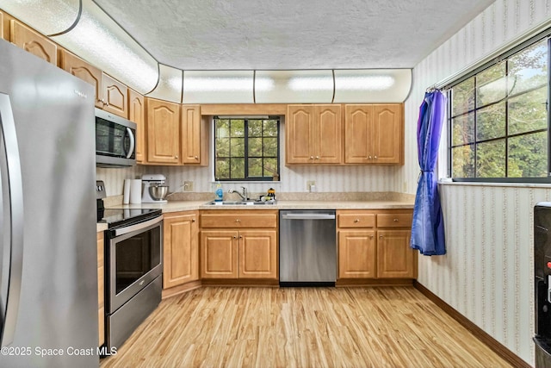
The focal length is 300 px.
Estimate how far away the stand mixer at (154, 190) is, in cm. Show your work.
Endpoints: (154, 174), (154, 202)
Actual size ≈ 32.1 cm
Size in pixels = 202 - 174 = 28 px
Depth = focal length * actual size / size in pixels = 300 * 32.1 / 28 = 343.9 cm
